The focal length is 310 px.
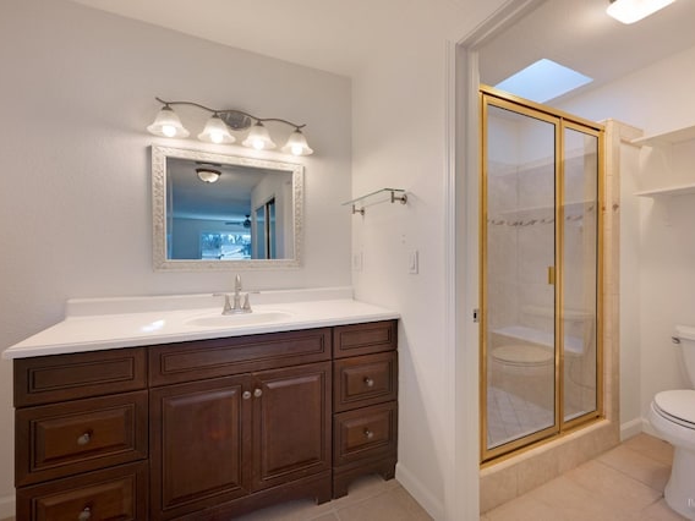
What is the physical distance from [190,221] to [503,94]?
181 centimetres

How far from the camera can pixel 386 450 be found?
64.3 inches

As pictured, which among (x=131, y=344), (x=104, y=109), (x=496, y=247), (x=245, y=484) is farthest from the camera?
(x=496, y=247)

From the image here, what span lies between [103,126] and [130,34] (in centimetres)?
52

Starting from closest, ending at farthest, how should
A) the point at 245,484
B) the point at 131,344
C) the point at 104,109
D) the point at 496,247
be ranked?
the point at 131,344 → the point at 245,484 → the point at 104,109 → the point at 496,247

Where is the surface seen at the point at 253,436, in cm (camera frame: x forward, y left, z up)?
(133, 40, -75)

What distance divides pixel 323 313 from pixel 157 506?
1.00 metres

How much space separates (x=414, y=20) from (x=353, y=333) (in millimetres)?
1546

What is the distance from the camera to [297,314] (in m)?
1.62

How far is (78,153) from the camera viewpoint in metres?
1.50

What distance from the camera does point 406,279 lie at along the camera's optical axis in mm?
1611

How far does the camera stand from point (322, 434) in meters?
1.47

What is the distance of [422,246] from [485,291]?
1.68 ft

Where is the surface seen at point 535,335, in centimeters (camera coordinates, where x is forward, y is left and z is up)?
(210, -124, -50)

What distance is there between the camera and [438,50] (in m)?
1.39

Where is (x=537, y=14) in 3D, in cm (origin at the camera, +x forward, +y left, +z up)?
(152, -90, 118)

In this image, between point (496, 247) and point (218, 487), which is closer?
point (218, 487)

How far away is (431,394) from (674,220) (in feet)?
6.45

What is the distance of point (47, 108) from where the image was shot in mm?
1448

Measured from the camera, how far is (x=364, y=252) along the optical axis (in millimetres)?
2025

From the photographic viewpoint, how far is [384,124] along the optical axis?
180 centimetres

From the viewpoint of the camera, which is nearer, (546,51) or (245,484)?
(245,484)
